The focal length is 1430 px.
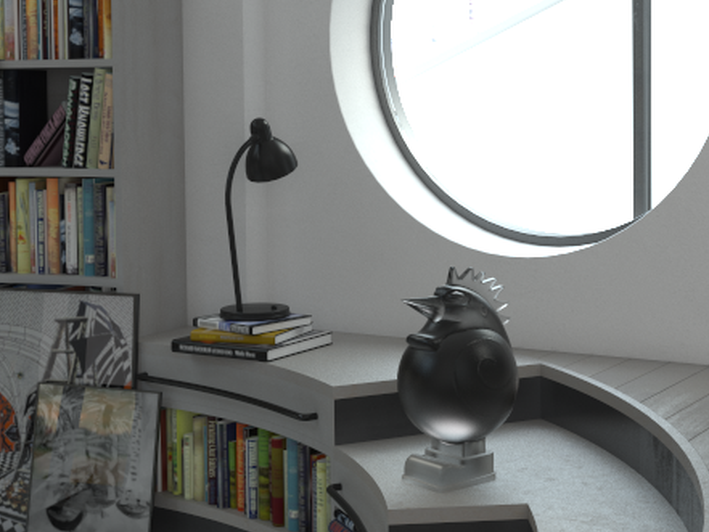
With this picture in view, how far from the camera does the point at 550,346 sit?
464cm

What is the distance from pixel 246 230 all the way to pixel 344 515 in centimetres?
132

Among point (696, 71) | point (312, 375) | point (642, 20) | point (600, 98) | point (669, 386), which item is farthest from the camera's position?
point (696, 71)

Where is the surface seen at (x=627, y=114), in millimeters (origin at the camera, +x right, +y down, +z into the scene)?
(4738, -2612, 24344)

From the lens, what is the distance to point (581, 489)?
12.0ft

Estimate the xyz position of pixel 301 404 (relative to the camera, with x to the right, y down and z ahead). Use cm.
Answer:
(-16, 41, 438)

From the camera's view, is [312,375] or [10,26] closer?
[312,375]

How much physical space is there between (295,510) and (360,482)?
617 millimetres

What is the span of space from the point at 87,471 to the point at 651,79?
37.5 meters

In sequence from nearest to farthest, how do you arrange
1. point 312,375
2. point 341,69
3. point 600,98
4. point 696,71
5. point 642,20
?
1. point 312,375
2. point 341,69
3. point 642,20
4. point 600,98
5. point 696,71

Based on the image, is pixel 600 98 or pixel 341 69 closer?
pixel 341 69

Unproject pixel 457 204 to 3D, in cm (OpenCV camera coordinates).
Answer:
(37, -22, 507)

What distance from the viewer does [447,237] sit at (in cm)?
482

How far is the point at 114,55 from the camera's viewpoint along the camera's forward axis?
16.1 feet

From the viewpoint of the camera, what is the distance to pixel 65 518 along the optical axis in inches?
197

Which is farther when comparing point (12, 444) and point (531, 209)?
point (531, 209)

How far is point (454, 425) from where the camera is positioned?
144 inches

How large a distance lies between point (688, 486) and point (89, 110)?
2.64 m

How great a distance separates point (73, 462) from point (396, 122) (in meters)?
1.62

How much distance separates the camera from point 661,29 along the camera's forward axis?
40531mm

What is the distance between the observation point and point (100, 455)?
4.95m

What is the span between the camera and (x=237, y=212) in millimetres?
5121

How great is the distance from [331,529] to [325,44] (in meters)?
1.74
